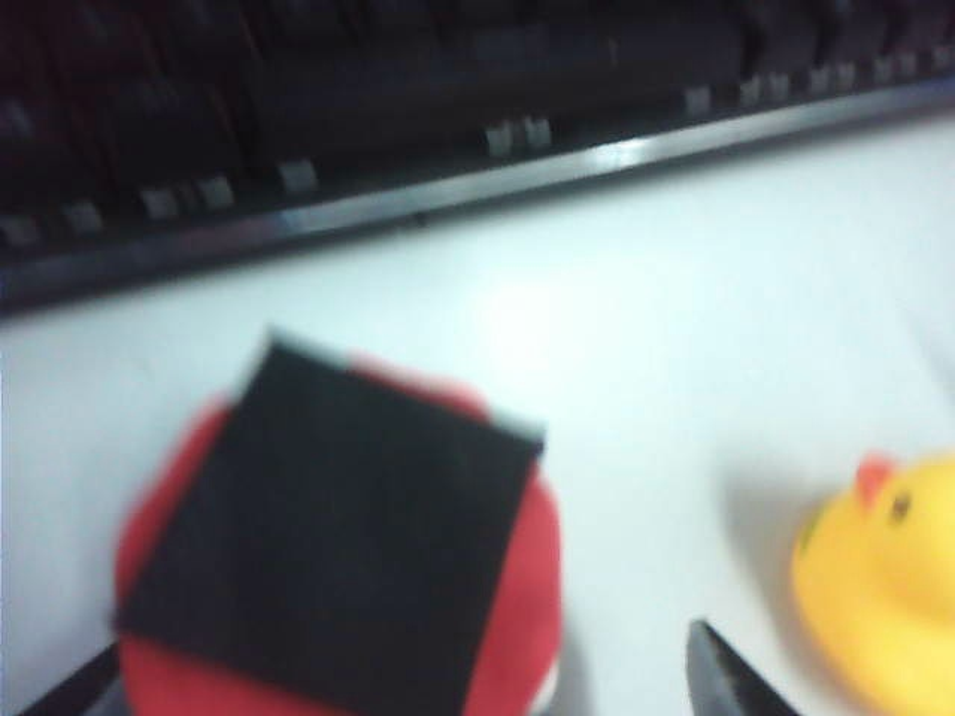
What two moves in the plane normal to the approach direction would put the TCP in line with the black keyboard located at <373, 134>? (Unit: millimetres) Left by 14 millimetres; up by 53 millimetres
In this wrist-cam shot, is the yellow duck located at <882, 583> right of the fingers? Yes
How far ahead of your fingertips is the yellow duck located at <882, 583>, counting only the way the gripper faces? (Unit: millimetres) 18 millimetres
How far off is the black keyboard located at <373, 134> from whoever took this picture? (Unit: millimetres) 132 millimetres
